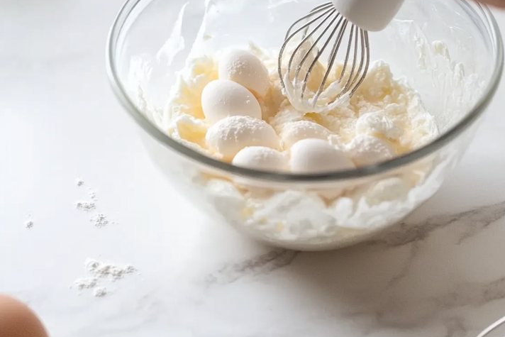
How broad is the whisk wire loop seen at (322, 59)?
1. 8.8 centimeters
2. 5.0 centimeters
2
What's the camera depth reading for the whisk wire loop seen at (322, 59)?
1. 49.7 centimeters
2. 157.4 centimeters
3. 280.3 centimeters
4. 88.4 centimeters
4
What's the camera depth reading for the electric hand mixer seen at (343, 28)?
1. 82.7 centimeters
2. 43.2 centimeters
1
